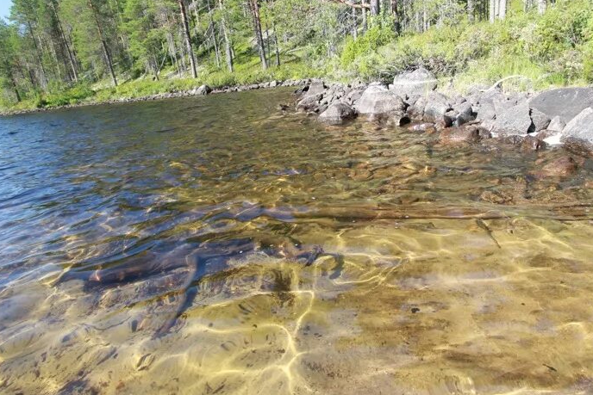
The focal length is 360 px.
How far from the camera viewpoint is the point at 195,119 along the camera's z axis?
1566 cm

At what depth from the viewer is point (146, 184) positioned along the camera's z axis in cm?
674

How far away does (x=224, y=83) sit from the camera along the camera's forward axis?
111 ft

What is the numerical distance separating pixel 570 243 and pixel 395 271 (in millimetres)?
1716

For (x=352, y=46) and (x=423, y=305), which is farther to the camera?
(x=352, y=46)

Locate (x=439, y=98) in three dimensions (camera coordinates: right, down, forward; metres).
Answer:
(4.00, -2.77, 9.62)

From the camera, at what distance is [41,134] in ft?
59.3

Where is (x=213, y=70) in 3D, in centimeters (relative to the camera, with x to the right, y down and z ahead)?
(-962, -1497, 4128)

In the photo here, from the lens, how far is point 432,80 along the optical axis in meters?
11.3

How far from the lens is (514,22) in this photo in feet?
32.6

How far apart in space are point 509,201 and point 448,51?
29.0 feet

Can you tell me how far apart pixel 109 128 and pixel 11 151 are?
391cm

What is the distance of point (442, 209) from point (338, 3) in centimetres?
1697

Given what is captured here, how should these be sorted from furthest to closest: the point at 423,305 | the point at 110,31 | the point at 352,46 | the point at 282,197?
the point at 110,31 → the point at 352,46 → the point at 282,197 → the point at 423,305

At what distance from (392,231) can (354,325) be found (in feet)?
5.07

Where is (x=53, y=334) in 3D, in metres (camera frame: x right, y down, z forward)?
(-1.88, 1.05, 2.93)

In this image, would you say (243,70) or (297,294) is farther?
(243,70)

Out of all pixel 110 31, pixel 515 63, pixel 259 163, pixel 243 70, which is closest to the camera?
pixel 259 163

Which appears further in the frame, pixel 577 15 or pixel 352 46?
pixel 352 46

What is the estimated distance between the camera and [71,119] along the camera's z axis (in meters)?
25.2

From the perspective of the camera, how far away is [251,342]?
8.45 ft

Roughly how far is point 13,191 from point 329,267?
24.1 feet

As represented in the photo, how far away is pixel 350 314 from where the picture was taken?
8.94ft
